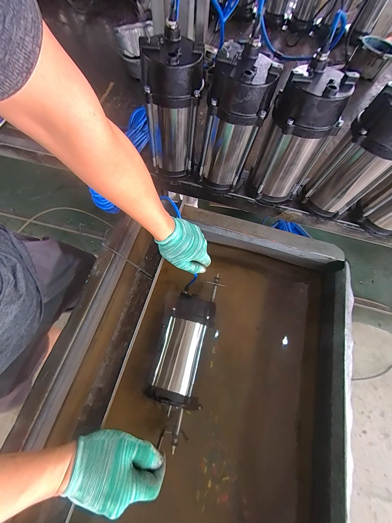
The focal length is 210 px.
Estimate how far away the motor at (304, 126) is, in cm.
46.1
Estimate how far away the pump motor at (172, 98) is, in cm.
47.4
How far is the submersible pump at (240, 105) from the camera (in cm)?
46.9
